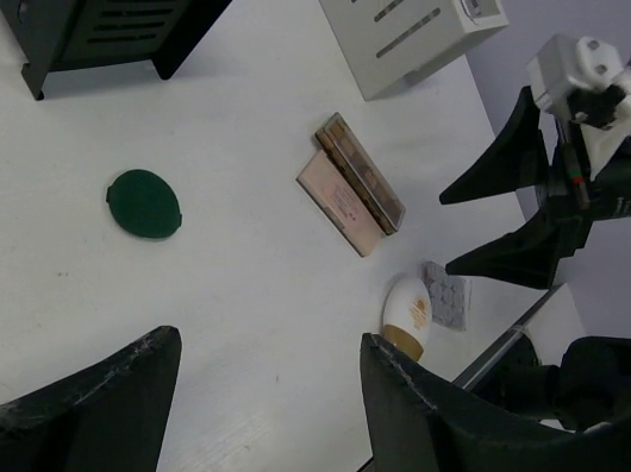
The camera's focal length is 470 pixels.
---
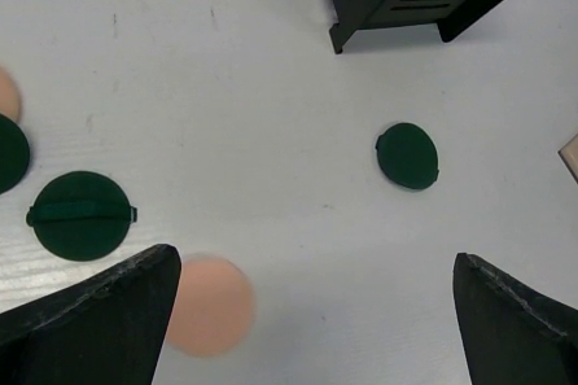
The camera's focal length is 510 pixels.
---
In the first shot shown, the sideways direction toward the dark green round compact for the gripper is left.
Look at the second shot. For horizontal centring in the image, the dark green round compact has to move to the left.
